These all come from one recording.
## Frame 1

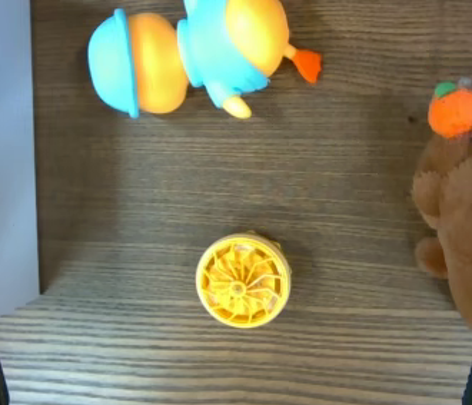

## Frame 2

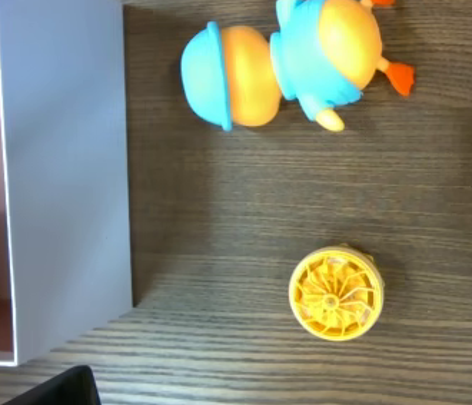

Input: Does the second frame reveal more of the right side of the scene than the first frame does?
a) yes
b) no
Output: b
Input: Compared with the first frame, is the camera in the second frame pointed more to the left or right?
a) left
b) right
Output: a
